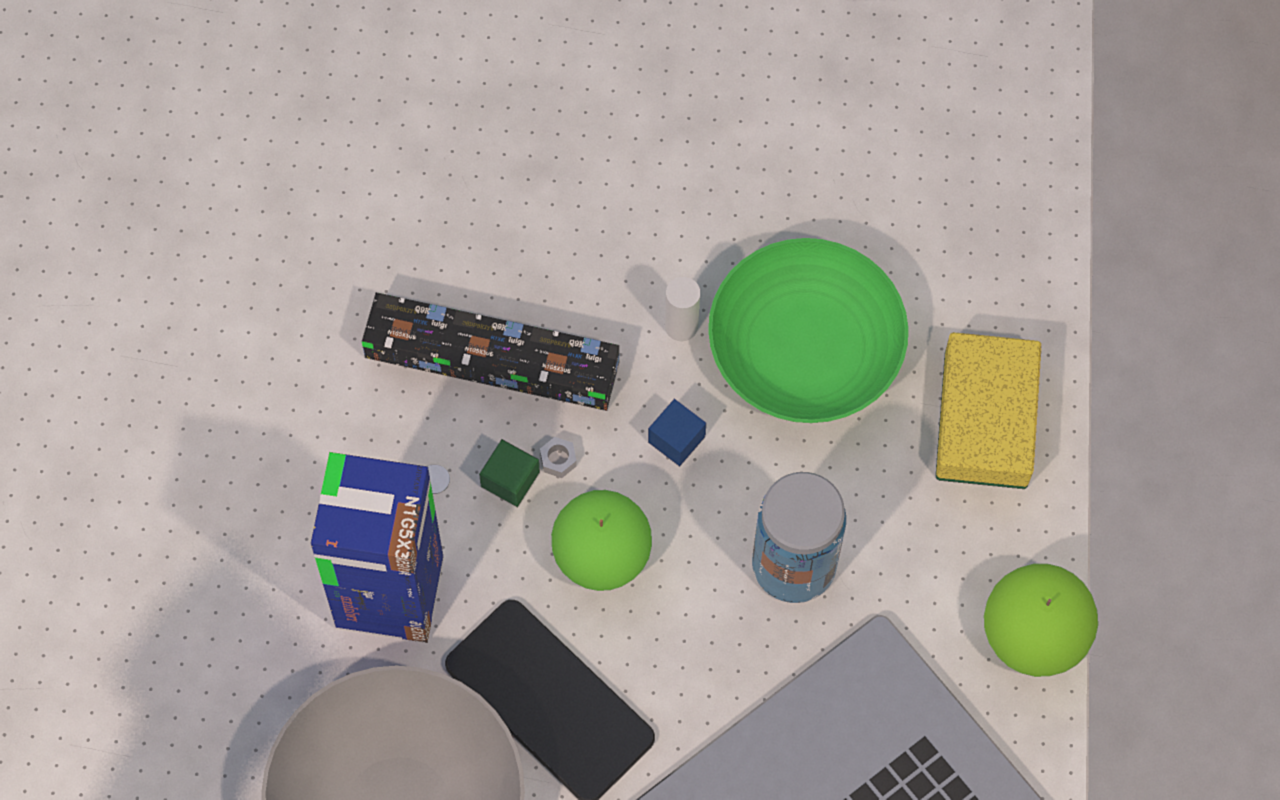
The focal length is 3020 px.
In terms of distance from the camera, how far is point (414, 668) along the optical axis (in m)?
2.21

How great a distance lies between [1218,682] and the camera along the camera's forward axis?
294.4 cm

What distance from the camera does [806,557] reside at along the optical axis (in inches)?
86.01

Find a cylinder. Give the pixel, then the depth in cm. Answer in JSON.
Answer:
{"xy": [682, 308], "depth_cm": 230.3}

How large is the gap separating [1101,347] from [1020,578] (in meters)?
0.89

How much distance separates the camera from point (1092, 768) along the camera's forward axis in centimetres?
291.2

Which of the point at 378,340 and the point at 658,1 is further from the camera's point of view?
the point at 658,1

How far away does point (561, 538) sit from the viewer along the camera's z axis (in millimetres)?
2244

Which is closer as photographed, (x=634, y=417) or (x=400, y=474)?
(x=400, y=474)

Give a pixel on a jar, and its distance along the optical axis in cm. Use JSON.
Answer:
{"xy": [798, 537], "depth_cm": 217.1}

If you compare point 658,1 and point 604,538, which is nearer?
point 604,538

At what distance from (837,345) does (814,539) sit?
0.24 metres

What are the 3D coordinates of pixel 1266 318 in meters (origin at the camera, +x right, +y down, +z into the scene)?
(0.639, -0.083, 3.084)

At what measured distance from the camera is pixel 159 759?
224.0 centimetres

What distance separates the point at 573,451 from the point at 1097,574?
846 millimetres

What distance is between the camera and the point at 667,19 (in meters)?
2.47

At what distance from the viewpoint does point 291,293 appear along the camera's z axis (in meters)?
2.38

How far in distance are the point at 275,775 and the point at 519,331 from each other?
39.2 centimetres

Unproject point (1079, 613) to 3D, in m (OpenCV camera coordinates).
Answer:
(0.321, 0.156, 2.211)
